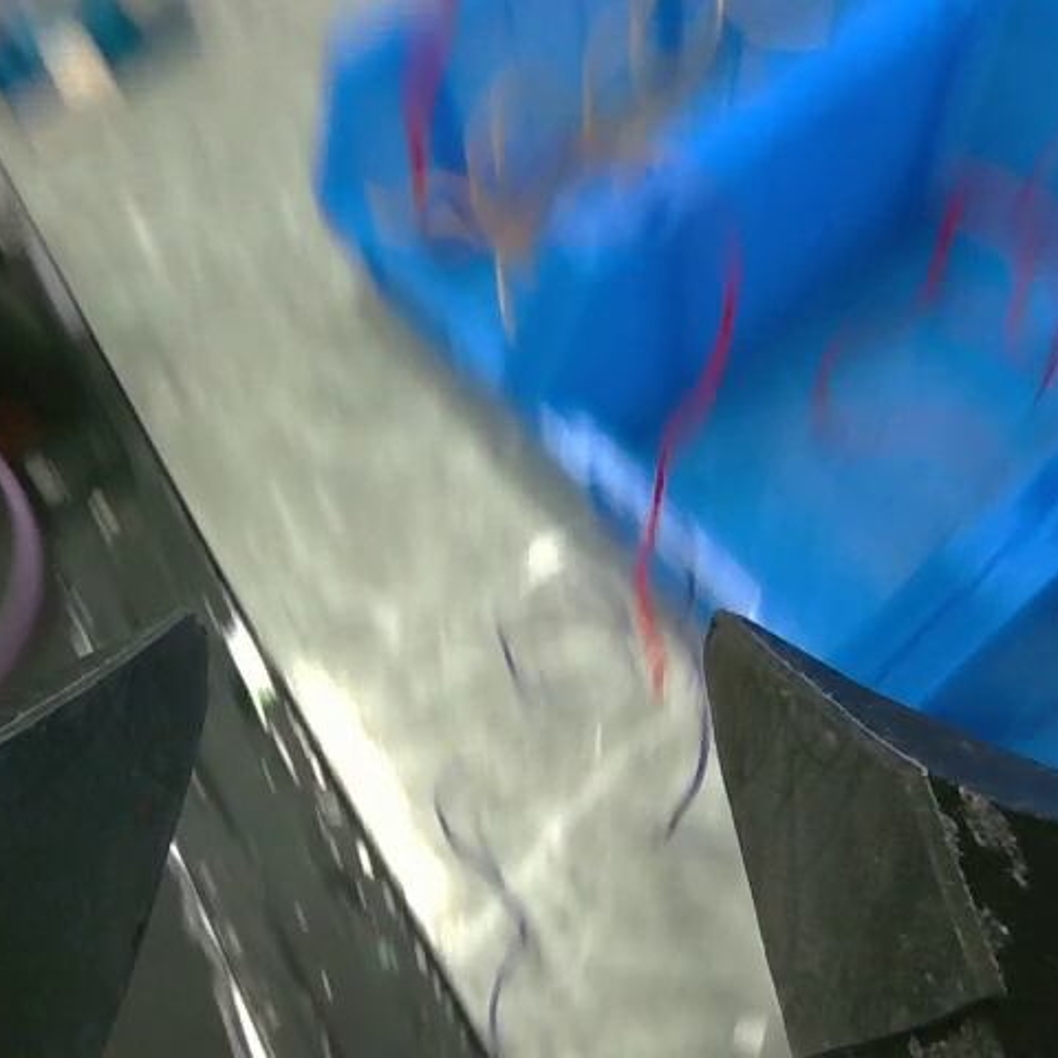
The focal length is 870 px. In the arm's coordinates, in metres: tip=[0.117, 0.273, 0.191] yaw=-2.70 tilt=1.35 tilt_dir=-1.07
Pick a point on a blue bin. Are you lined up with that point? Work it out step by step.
Blue bin: at (970, 468)
Spot straight below the gripper: (593, 801)
Offset right in the picture ~ 0.151 m
Offset up in the picture ~ 0.118 m
Picture right, in the arm's axes = (cos(yaw), sin(yaw)) = (cos(-2.70), sin(-2.70)) = (-0.904, -0.427)
Picture up, in the arm's axes = (-sin(yaw), cos(yaw)) = (0.427, -0.904)
Move = offset right * picture right + offset up * picture up = 0.151 * (-0.904, -0.427) + 0.118 * (0.427, -0.904) = (-0.086, -0.171) m
New position = tip + move = (0.117, 0.273) + (-0.086, -0.171) = (0.031, 0.102) m
Length of the move = sqrt((-0.086)**2 + (-0.171)**2) = 0.191 m
Lined up (within 0.02 m)? 0.191 >= 0.02, so no
